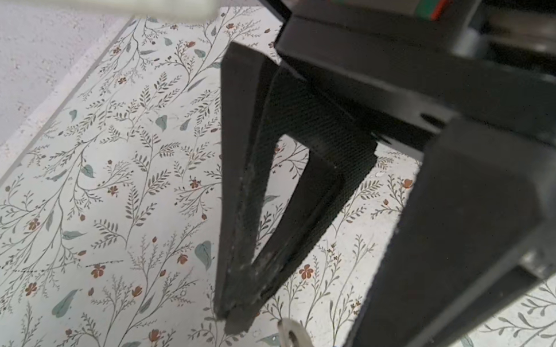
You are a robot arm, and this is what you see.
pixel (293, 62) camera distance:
106 mm
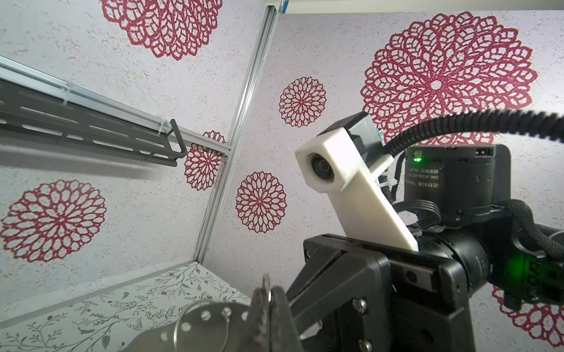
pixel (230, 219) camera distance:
847 mm
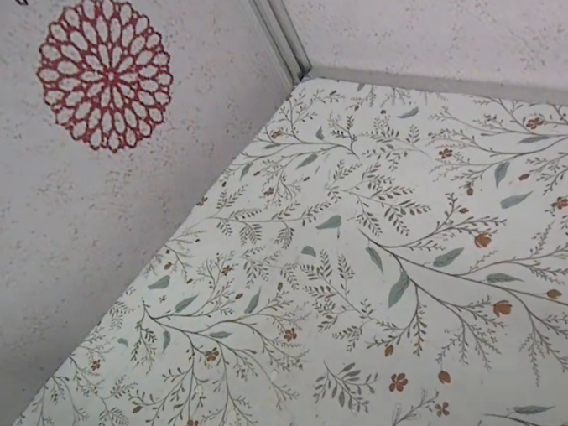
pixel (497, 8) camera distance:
605 mm
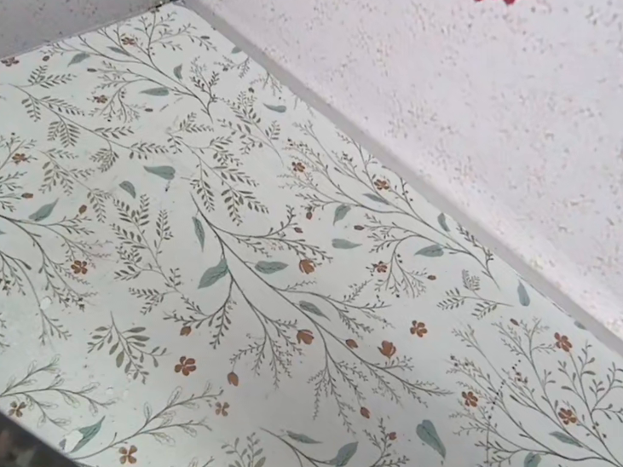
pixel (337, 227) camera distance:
582 mm
